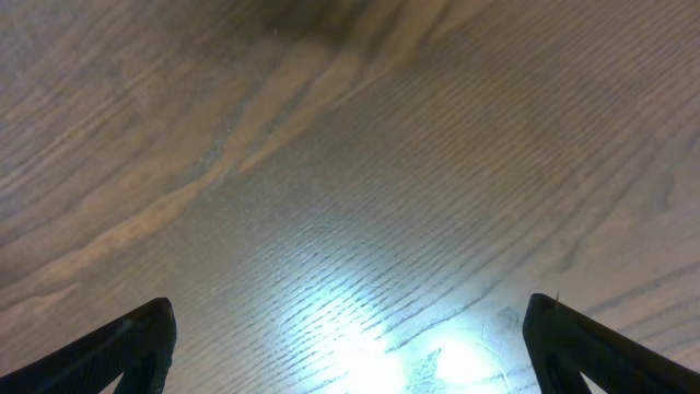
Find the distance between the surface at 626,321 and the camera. 248 mm.
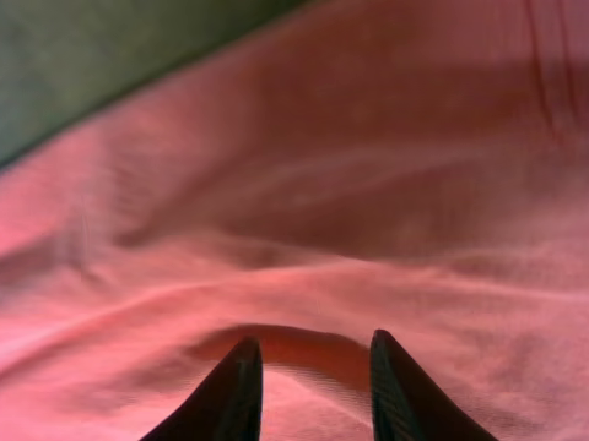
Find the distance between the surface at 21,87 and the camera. 143 mm.
